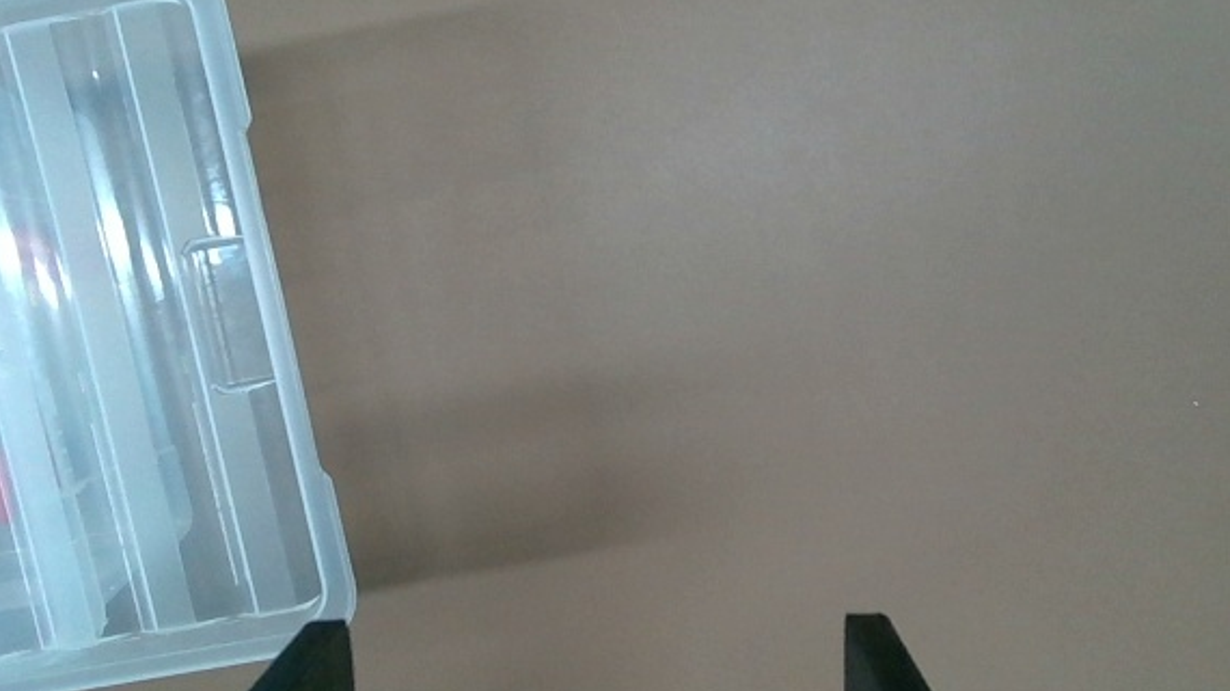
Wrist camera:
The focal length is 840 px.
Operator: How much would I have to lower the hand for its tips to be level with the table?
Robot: The fingertips are 47.2 cm off the table.
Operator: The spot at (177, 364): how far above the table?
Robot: Measured up from the table, the spot at (177, 364) is at 3.6 cm.
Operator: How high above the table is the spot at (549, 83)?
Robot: The spot at (549, 83) is 0.0 cm above the table.
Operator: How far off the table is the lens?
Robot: The camera is 62.8 cm above the table.
